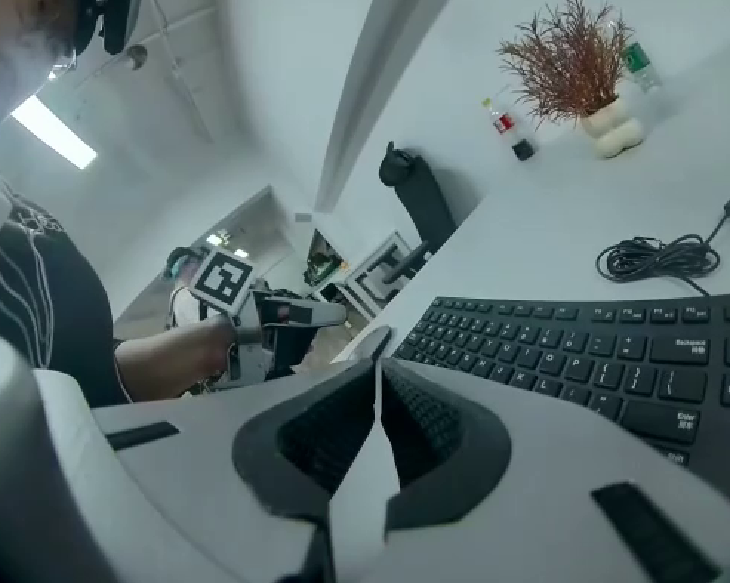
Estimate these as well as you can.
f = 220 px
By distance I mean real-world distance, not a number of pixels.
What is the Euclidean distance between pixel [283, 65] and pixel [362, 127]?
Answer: That's roughly 0.647 m.
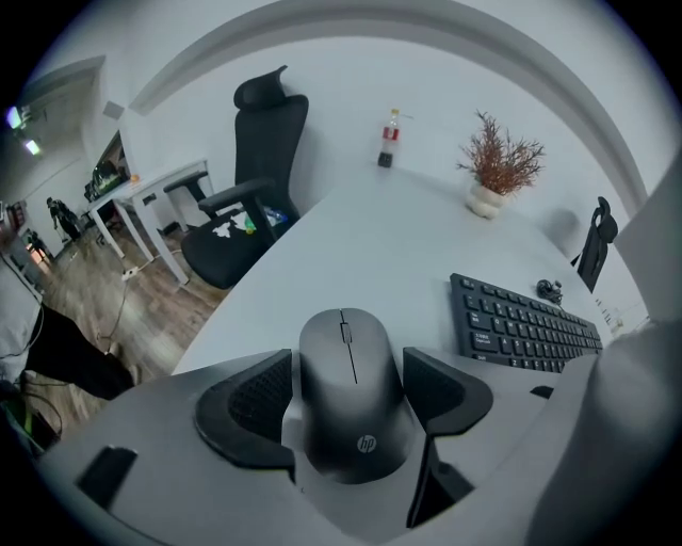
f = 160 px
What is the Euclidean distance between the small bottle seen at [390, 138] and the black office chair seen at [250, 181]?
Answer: That's roughly 0.547 m.
